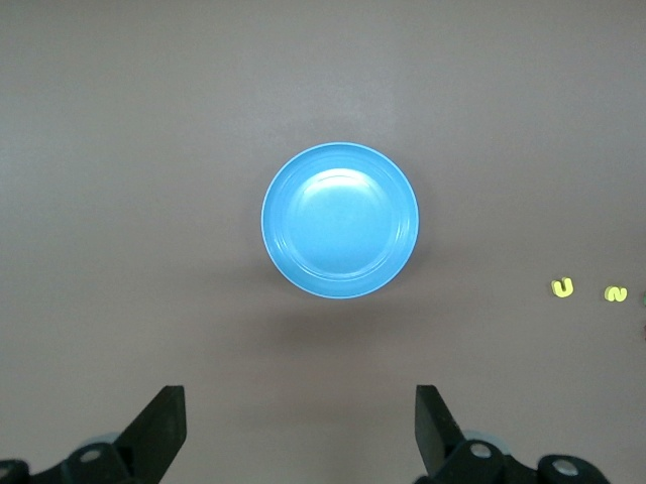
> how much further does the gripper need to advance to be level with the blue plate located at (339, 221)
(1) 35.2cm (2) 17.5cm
(1) 35.2cm
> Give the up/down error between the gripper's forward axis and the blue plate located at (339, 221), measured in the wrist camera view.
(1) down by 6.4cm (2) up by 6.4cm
(2) up by 6.4cm
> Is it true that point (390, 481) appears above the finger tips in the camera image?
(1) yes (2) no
(2) no
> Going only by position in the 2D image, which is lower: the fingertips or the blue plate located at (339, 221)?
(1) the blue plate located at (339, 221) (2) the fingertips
(2) the fingertips
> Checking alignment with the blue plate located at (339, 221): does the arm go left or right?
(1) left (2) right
(2) right
